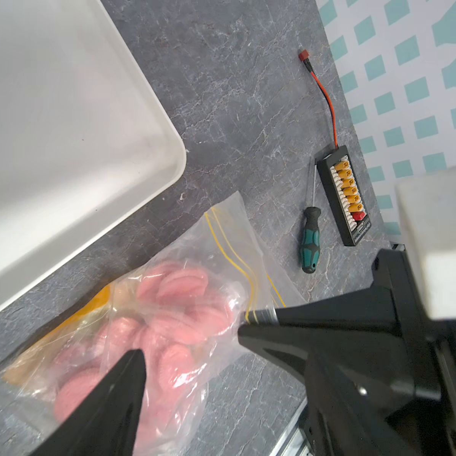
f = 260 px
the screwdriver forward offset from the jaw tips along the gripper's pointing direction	24.3 cm
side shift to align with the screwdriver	right by 12.2 cm
